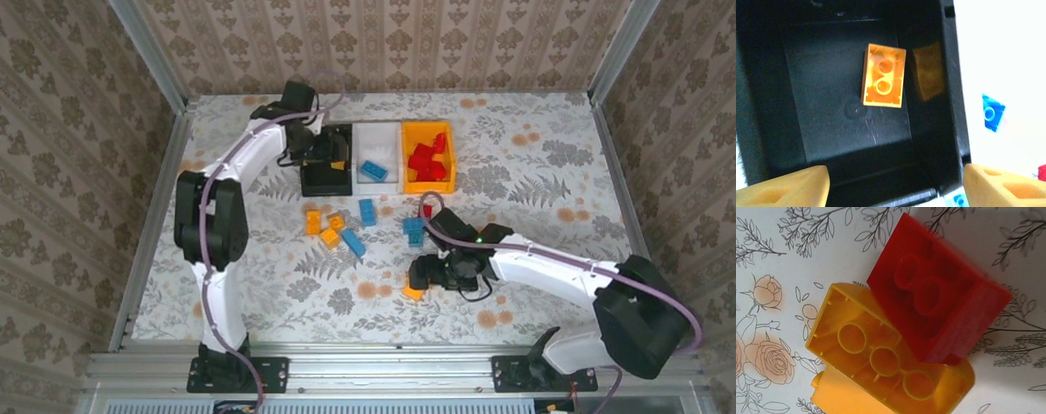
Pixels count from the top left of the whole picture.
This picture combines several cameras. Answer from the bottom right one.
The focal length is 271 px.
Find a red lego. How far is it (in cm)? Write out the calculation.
Pixel: (937, 298)
Endpoints: (899, 331), (958, 255)
Apparent span = sqrt((958 - 899)^2 + (331 - 255)^2) = 96 px
Actual span: about 3.1 cm
Depth = focal length * actual span / apparent span = 271 * 3.1 / 96 = 8.8 cm
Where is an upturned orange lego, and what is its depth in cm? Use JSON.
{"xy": [882, 370], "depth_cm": 10.8}
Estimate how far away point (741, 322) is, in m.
0.15
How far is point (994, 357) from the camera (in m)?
0.11
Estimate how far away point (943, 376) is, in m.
0.10
